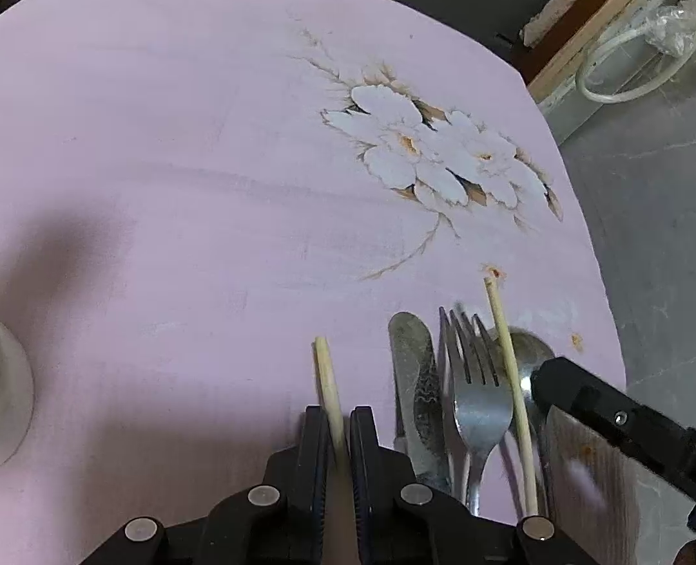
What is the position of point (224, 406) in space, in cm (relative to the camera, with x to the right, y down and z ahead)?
(-3.9, 3.9, 11.6)

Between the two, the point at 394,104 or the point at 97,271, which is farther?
the point at 394,104

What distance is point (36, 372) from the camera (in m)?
0.095

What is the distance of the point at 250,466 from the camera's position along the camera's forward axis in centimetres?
11.0

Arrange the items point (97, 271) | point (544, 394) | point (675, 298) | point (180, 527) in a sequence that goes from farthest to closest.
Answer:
point (675, 298) → point (544, 394) → point (97, 271) → point (180, 527)

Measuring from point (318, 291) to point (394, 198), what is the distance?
0.072m

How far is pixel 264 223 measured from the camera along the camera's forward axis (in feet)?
0.509

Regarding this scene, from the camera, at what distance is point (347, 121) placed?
0.213 m

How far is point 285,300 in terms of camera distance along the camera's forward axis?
0.142m

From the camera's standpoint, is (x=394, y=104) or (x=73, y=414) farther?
(x=394, y=104)

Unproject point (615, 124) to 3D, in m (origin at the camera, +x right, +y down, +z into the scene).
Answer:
(0.592, -0.366, 0.687)

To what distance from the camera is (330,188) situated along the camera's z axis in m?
0.180

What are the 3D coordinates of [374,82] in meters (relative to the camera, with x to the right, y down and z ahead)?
(0.018, -0.138, 0.248)

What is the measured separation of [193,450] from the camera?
4.16 inches

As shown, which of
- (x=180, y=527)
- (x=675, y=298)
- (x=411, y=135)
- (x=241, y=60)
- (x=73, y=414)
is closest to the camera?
(x=180, y=527)

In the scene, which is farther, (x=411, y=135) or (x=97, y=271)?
(x=411, y=135)

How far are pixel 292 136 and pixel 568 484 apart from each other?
0.220 metres

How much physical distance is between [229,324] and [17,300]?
7.9 centimetres

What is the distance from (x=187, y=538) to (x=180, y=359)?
2.54 inches

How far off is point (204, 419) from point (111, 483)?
3.7 cm

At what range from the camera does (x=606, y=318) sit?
0.240m

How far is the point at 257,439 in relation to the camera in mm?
115

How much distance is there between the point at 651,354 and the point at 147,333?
2.463 ft
